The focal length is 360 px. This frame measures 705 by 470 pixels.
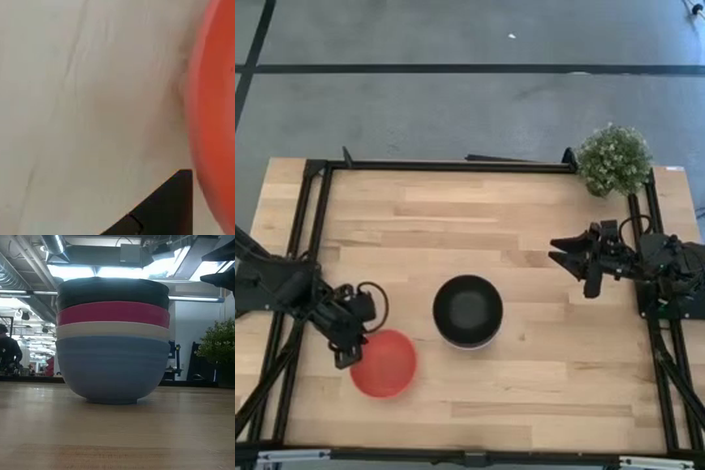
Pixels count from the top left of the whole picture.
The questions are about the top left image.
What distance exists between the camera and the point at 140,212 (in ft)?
0.249

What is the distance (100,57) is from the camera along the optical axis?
0.185 meters

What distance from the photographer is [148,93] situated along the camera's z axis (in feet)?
0.615

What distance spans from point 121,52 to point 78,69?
23 millimetres

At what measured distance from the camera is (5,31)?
183mm

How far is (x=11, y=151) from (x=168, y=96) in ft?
0.265

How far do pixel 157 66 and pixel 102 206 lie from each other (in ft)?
0.253

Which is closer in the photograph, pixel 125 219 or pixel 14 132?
pixel 125 219

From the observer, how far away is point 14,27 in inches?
7.20

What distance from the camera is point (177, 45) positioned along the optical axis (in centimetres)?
18.8

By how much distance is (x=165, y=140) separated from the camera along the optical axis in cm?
18.9

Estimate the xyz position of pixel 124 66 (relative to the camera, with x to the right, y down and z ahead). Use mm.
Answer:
(4, -26, 186)

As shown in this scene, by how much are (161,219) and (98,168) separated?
4.55 inches

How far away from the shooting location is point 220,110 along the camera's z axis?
0.166 metres

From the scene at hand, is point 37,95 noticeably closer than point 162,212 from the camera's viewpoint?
No

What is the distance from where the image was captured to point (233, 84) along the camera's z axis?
0.567 feet

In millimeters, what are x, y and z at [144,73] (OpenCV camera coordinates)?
(15, -23, 187)

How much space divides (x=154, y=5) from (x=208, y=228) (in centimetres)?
12.3

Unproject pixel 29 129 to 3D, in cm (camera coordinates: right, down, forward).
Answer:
(-4.1, 0.6, 18.5)

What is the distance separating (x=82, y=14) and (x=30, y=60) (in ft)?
0.110

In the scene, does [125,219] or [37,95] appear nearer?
[125,219]
